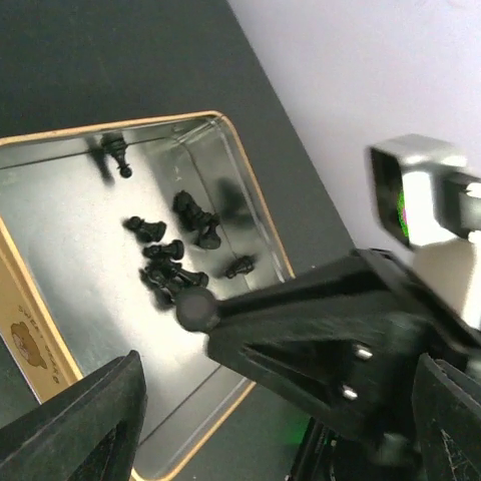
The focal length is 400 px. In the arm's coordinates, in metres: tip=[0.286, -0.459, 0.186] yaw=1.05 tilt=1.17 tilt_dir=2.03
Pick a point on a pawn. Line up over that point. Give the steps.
Pawn: at (148, 230)
Spot straight below the gripper: (2, 394)
Offset right in the image ≈ 0.060 m
Offset up in the image ≈ 0.110 m
Image right, in the arm's axes = (cos(yaw), sin(yaw)) = (cos(1.05), sin(1.05)) = (0.498, 0.867)
Image up, in the arm's axes = (-sin(yaw), cos(yaw)) = (-0.867, 0.498)
Move = offset right · image right + offset up · image up = 0.060 · (0.498, 0.867) + 0.110 · (-0.867, 0.498) = (-0.065, 0.107) m
Goal = tip + move = (0.286, -0.459) + (-0.065, 0.107) = (0.221, -0.352) m
Length of the move = √((-0.065)² + 0.107²) = 0.125 m
Lined up to begin with (within 0.02 m)? 0.125 ≥ 0.02, so no
